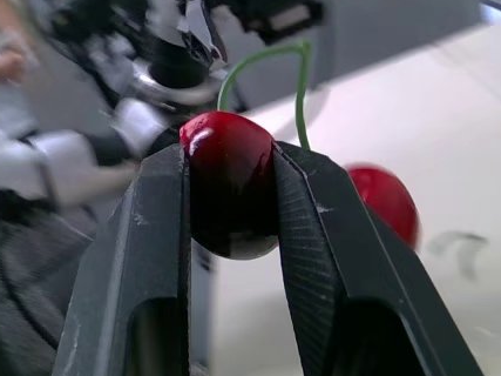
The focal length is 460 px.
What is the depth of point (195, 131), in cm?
9.7
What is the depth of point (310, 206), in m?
0.071
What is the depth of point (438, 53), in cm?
72.8
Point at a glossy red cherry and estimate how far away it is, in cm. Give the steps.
Location: (228, 148)
Endpoints: (226, 112), (231, 258)
Apparent size = sqrt((231 - 226)^2 + (258 - 112)^2) = 146 px
Real size: about 3.0 cm
Distance from the camera = focal length * real size / apparent size = 460 * 3.0 / 146 = 9.5 cm
